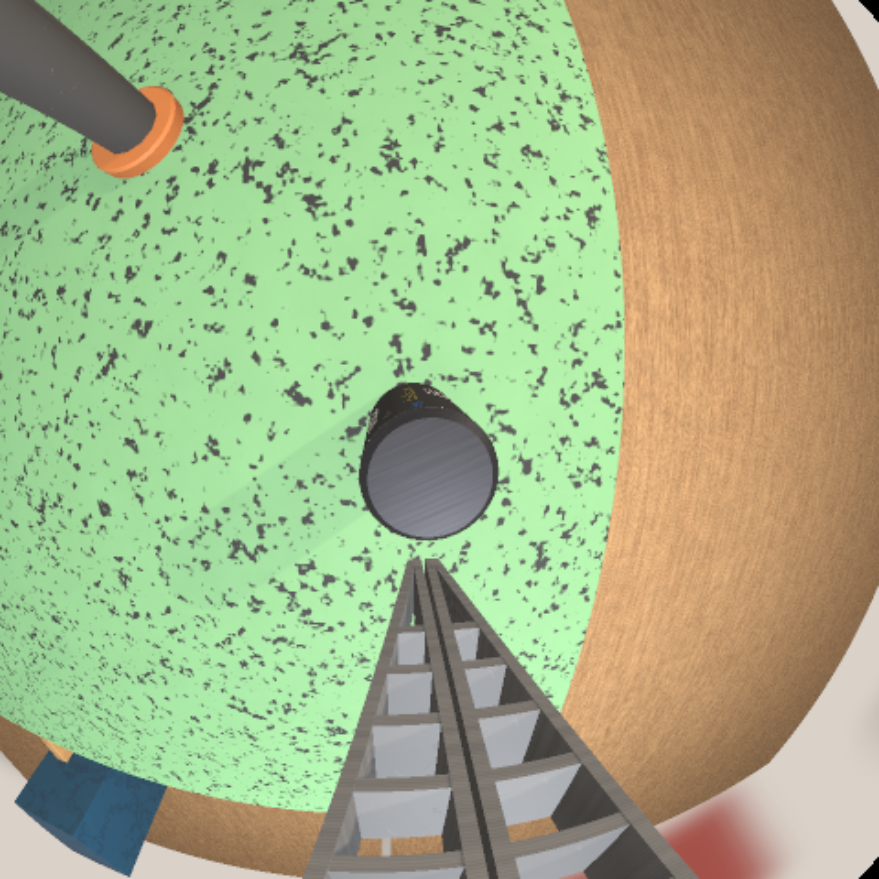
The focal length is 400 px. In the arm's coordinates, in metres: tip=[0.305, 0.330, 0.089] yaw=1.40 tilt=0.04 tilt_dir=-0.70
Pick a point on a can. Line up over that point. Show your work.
Can: pixel (425, 464)
Spot straight below the gripper: (407, 477)
Offset right in the image: about 0.008 m
Offset up in the image: about 0.006 m
Image right, in the arm's axes = (cos(yaw), sin(yaw)) = (cos(1.40), sin(1.40)) = (0.170, 0.985)
Image up, in the arm's axes = (-sin(yaw), cos(yaw)) = (-0.985, 0.170)
Move = offset right * image right + offset up * image up = 0.008 * (0.170, 0.985) + 0.006 * (-0.985, 0.170) = (-0.005, 0.009) m
Goal = tip + move = (0.305, 0.330) + (-0.005, 0.009) = (0.300, 0.339) m
Distance to move = sqrt((-0.005)^2 + 0.009^2) = 0.010 m
Already lined up (within 0.02 m)? 0.010 < 0.02, so yes
